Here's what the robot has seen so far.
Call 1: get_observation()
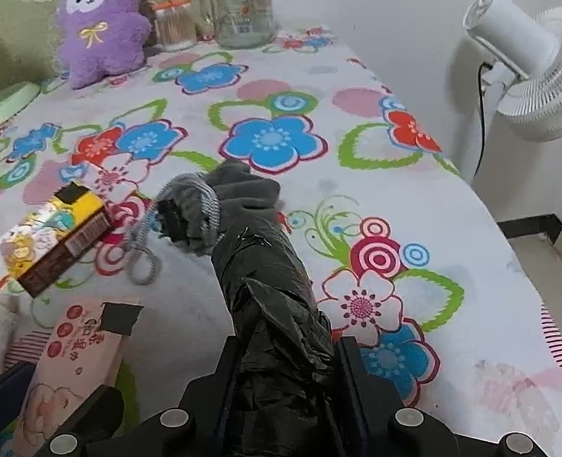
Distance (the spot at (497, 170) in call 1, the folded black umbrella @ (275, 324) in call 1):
39.7 inches
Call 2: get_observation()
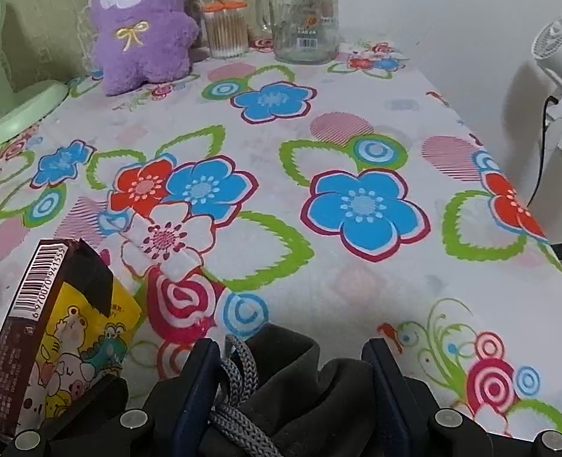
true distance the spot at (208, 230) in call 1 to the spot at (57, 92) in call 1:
18.6 inches
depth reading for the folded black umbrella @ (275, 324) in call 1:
3.6 inches
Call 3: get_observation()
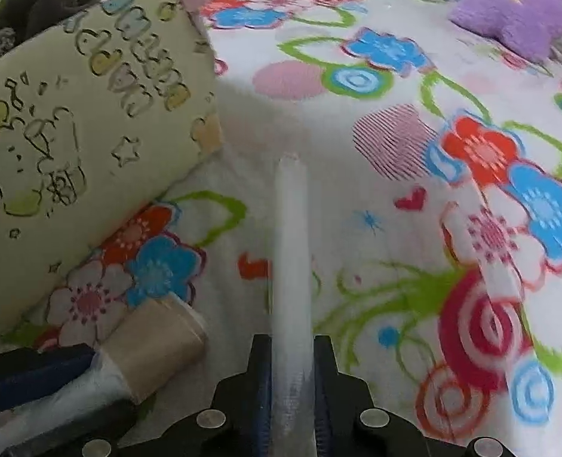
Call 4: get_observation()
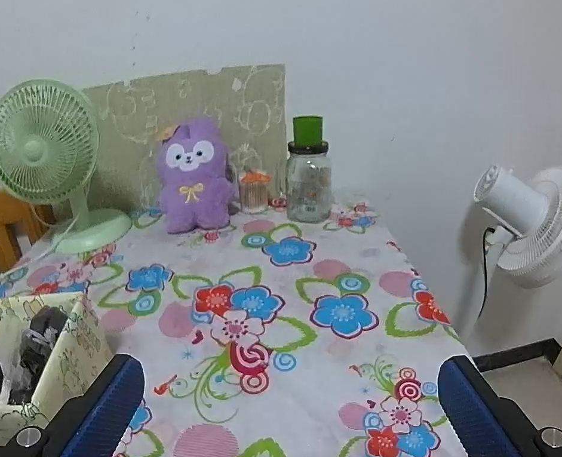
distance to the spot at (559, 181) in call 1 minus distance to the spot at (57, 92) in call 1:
18.4 inches
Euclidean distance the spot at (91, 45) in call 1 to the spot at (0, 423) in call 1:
19.2 inches
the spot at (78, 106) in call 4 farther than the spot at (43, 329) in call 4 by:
9.2 inches
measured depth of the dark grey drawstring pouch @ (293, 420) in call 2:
3.5 inches
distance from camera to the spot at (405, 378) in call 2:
3.6 inches
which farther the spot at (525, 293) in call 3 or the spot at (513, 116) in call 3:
the spot at (513, 116) in call 3
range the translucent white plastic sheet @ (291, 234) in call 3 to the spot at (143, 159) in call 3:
2.8 inches
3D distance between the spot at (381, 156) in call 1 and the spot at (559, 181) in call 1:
42.3 inches
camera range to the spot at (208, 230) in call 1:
7.0 inches
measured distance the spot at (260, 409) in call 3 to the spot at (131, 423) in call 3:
2.3 inches
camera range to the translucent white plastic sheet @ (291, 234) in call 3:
4.9 inches
